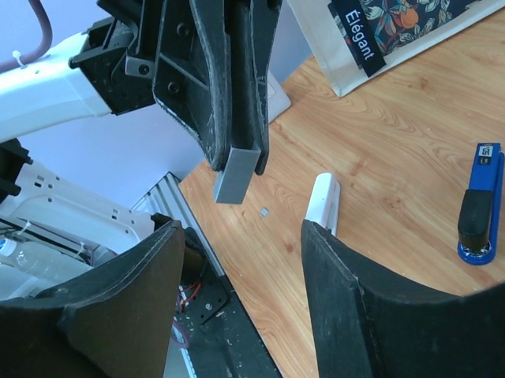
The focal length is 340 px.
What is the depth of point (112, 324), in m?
0.070
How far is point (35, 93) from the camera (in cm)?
28.6
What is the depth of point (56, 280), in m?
0.745
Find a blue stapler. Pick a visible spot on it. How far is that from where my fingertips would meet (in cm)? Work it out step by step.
Where the fingertips would meet: pixel (228, 228), depth ≈ 14.9 cm
Blue stapler: pixel (480, 204), depth ≈ 36.6 cm
Forward = object depth − fingertip depth = 36.6 − 14.9 = 21.7 cm
Right of the fingertips ≈ 26.7 cm
Down from the fingertips ≈ 0.1 cm
Distance = √(forward² + right² + down²) = √(21.7² + 26.7² + 0.1²) = 34.4 cm
